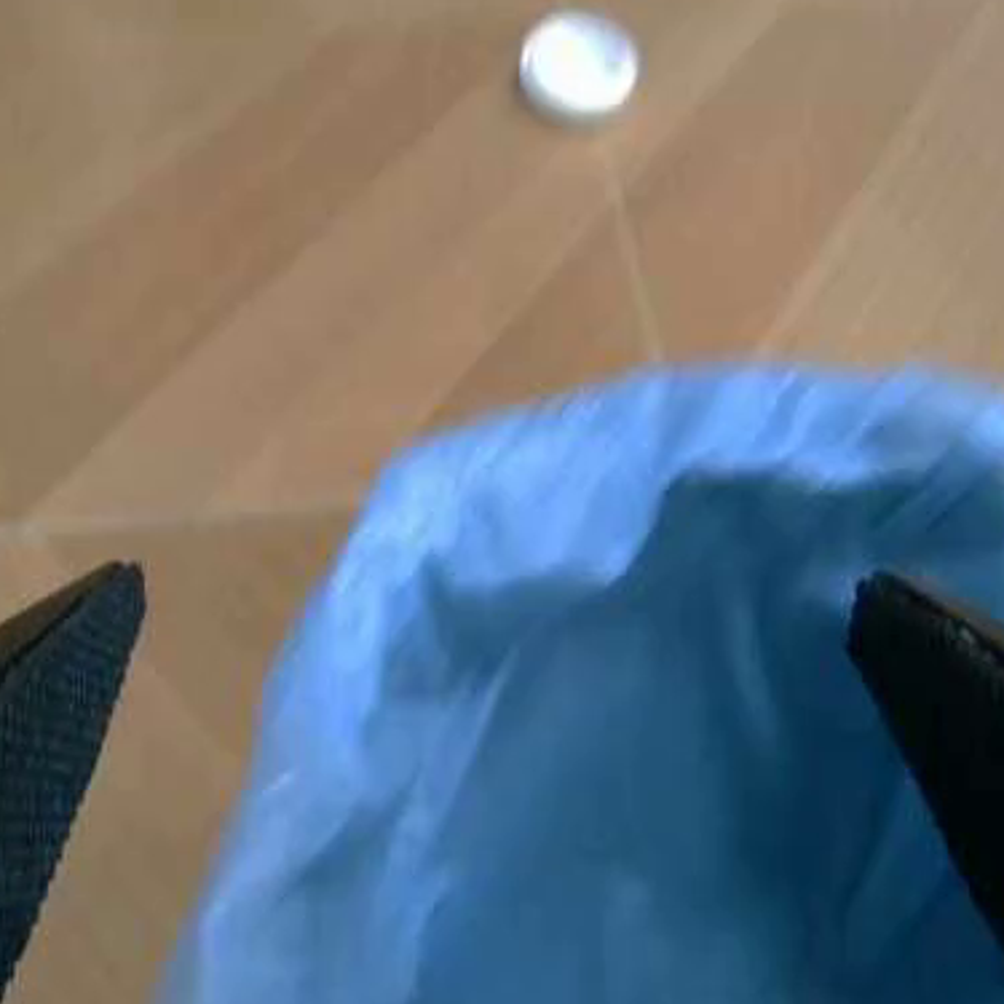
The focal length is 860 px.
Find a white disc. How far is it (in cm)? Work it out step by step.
Position in the image: (576, 62)
Opposite edges: (521, 59), (638, 74)
Span in the image = √((638 - 521)² + (74 - 59)²) = 118 px
Actual span ≈ 10.1 cm
Depth = focal length · actual span / span in the image = 860 · 10.1 / 118 = 73.6 cm
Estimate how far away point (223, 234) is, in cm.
64.5
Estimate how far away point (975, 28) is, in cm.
79.5
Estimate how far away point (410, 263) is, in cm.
63.3
